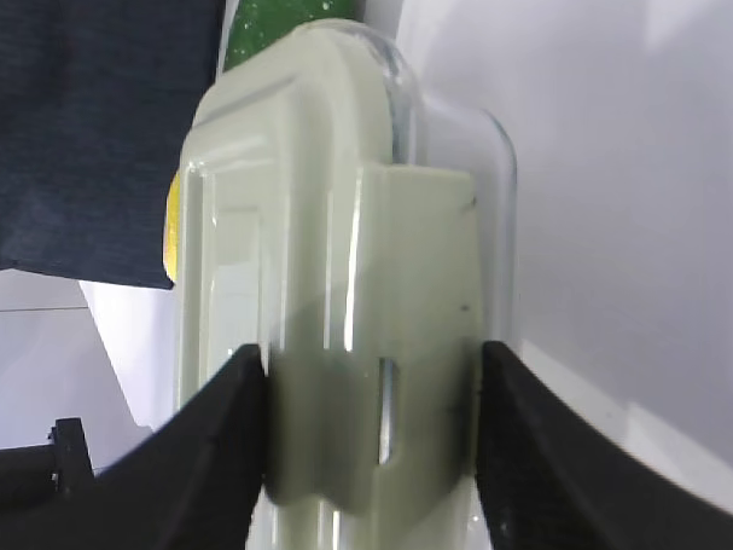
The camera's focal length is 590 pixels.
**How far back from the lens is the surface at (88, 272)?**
It's about 33.7 cm away.

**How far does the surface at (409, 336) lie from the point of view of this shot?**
About 9.7 cm.

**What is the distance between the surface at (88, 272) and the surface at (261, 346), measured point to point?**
It comes to 26.0 cm.

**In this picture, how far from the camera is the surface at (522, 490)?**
It's 9.0 cm away.

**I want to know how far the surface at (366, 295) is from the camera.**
About 9.4 cm from the camera.

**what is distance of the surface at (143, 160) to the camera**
It's roughly 32.3 cm from the lens.

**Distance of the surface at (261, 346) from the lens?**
I'd say 11.5 cm.

